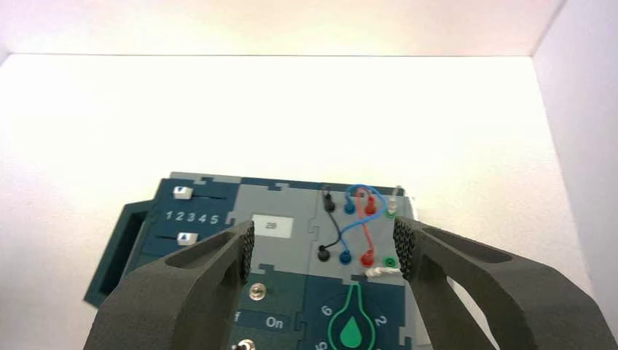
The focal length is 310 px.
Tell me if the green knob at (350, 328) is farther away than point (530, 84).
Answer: No.
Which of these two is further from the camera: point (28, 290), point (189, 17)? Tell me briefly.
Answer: Probably point (189, 17).
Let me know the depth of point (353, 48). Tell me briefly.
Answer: About 568 millimetres.
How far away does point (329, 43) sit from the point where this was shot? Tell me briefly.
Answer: I'd say 567 millimetres.
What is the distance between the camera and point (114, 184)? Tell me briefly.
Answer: Approximately 506 millimetres.
